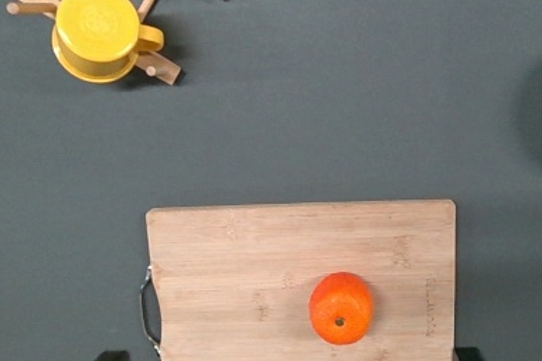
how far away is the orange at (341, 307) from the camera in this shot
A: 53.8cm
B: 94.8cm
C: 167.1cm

A

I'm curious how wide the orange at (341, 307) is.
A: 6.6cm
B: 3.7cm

A

